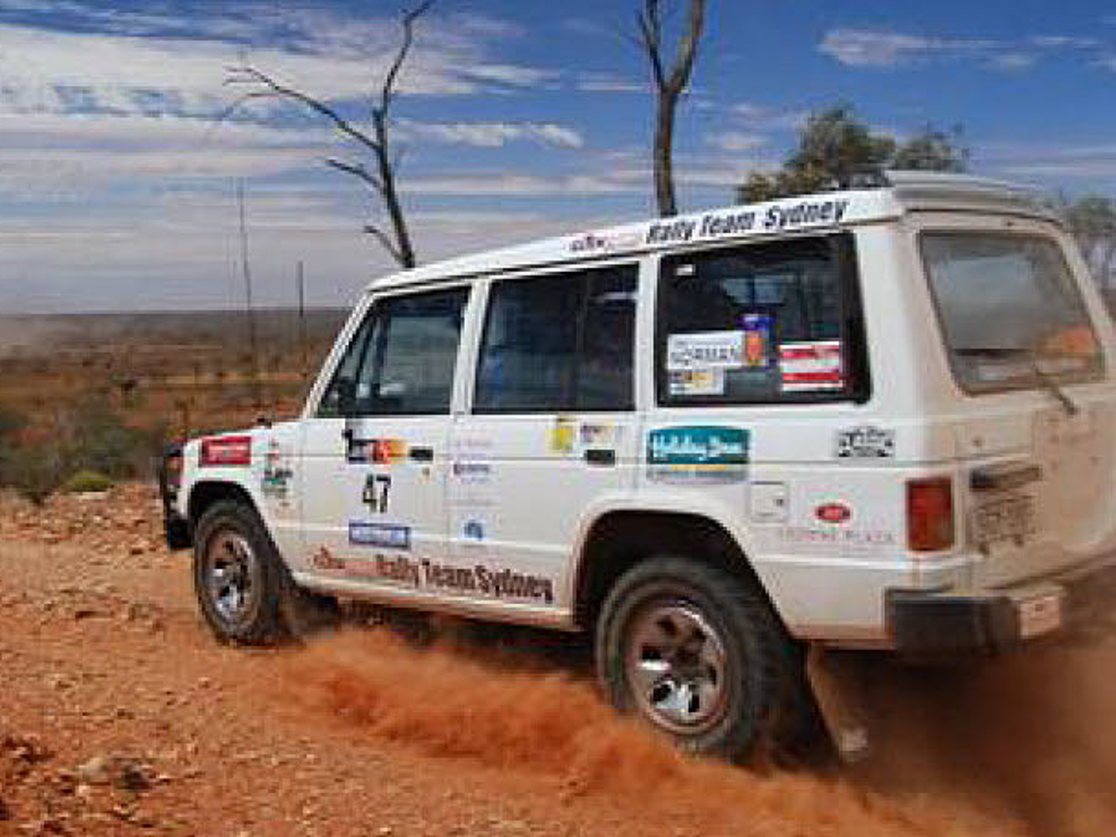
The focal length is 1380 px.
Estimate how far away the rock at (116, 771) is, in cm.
507.0
